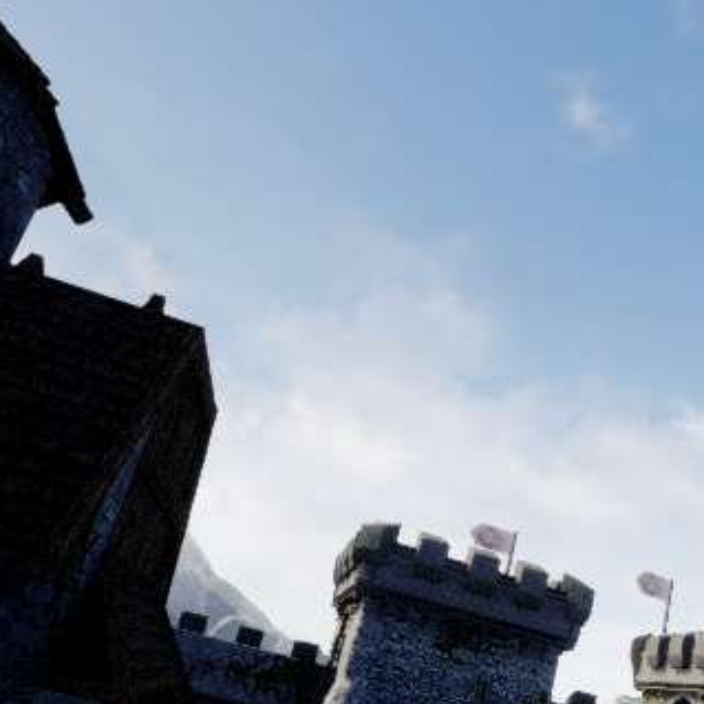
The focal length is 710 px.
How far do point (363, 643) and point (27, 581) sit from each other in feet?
87.4

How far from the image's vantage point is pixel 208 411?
1119 centimetres

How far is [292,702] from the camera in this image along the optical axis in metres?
31.1

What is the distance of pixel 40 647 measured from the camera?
20.1 ft

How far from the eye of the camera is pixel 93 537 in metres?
6.82

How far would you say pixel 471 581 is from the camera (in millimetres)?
30967

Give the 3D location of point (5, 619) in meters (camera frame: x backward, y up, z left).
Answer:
(-6.05, -2.30, 2.89)

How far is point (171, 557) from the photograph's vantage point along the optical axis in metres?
11.6

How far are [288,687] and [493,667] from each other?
9.67m

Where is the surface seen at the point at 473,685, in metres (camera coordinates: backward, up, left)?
(-29.88, -15.37, -5.58)

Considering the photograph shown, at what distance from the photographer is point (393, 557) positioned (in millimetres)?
31451

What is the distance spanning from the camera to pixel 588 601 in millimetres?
31509

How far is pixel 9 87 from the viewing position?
35.3 feet

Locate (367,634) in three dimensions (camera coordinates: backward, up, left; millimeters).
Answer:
(-30346, -12871, -733)

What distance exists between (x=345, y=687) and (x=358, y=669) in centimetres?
96

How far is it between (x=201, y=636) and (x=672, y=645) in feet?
86.3
